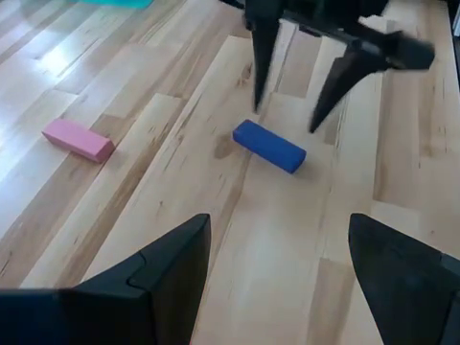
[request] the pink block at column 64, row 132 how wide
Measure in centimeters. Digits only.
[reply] 2.8
